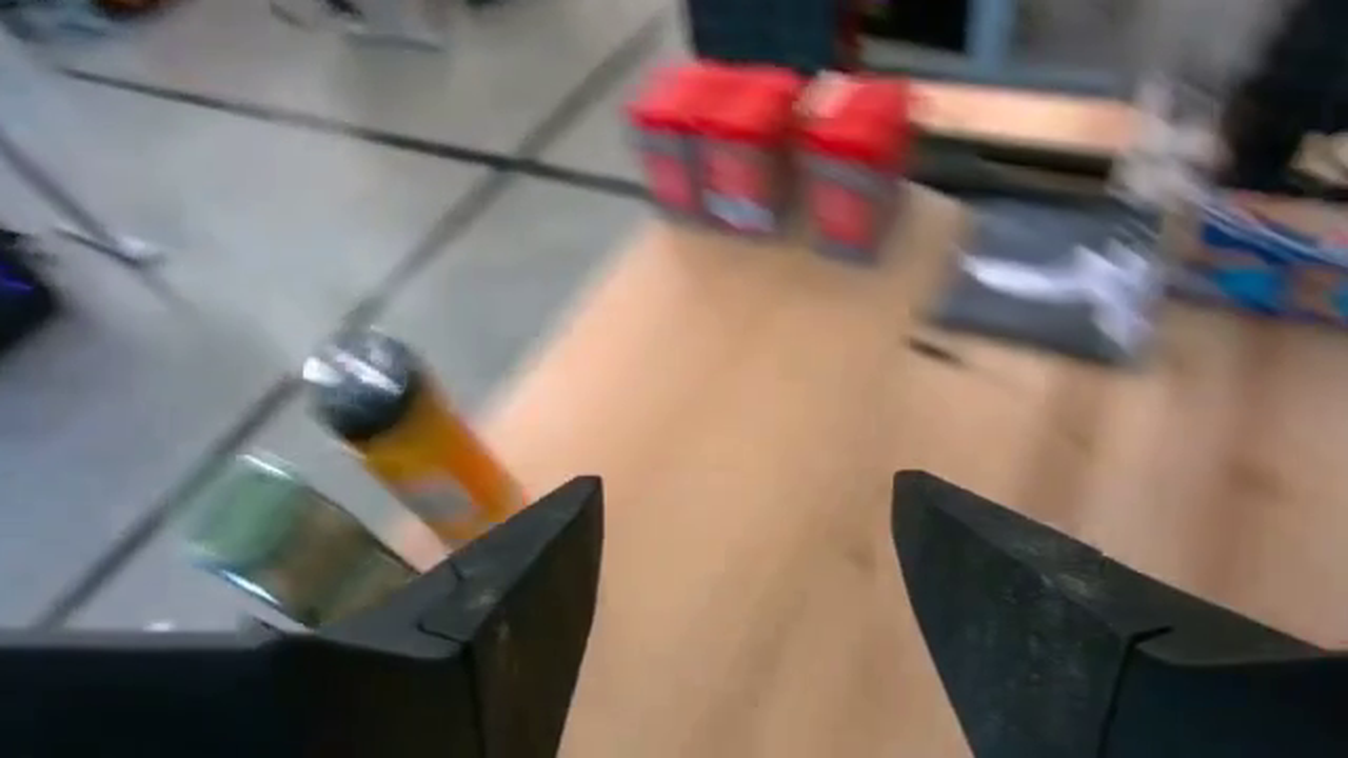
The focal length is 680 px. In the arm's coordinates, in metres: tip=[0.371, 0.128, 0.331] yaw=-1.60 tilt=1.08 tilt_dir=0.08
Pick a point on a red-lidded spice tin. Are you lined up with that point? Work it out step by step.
Red-lidded spice tin: pixel (854, 108)
Going straight down, the gripper lands: below the picture
Error right in the picture ≈ 0.065 m
Error up in the picture ≈ 0.293 m
Picture right, in the arm's axes = (cos(yaw), sin(yaw)) = (cos(-1.60), sin(-1.60)) = (-0.029, -1.000)
Picture up, in the arm's axes = (-sin(yaw), cos(yaw)) = (1.000, -0.029)
Move = error right × picture right + error up × picture up = 0.065 × (-0.029, -1.000) + 0.293 × (1.000, -0.029) = (0.291, -0.073) m
New position = tip + move = (0.371, 0.128) + (0.291, -0.073) = (0.662, 0.055) m
Length of the move = √(0.291² + (-0.073)²) = 0.300 m
Lined up (within 0.02 m)? 0.300 ≥ 0.02, so no
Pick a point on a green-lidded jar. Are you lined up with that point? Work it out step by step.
Green-lidded jar: pixel (279, 540)
Going straight down, the gripper lands: below the picture
Error right in the picture ≈ -0.174 m
Error up in the picture ≈ 0.060 m
Picture right, in the arm's axes = (cos(yaw), sin(yaw)) = (cos(-1.60), sin(-1.60)) = (-0.029, -1.000)
Picture up, in the arm's axes = (-sin(yaw), cos(yaw)) = (1.000, -0.029)
Move = error right × picture right + error up × picture up = -0.174 × (-0.029, -1.000) + 0.060 × (1.000, -0.029) = (0.065, 0.172) m
New position = tip + move = (0.371, 0.128) + (0.065, 0.172) = (0.436, 0.300) m
Length of the move = √(0.065² + 0.172²) = 0.184 m
Lined up (within 0.02 m)? 0.184 ≥ 0.02, so no
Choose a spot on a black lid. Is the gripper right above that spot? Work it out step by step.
Black lid: pixel (363, 377)
Going straight down, the gripper lands: below the picture
Error right in the picture ≈ -0.152 m
Error up in the picture ≈ 0.119 m
Picture right, in the arm's axes = (cos(yaw), sin(yaw)) = (cos(-1.60), sin(-1.60)) = (-0.029, -1.000)
Picture up, in the arm's axes = (-sin(yaw), cos(yaw)) = (1.000, -0.029)
Move = error right × picture right + error up × picture up = -0.152 × (-0.029, -1.000) + 0.119 × (1.000, -0.029) = (0.123, 0.149) m
New position = tip + move = (0.371, 0.128) + (0.123, 0.149) = (0.494, 0.277) m
Length of the move = √(0.123² + 0.149²) = 0.193 m
Lined up (within 0.02 m)? 0.193 ≥ 0.02, so no
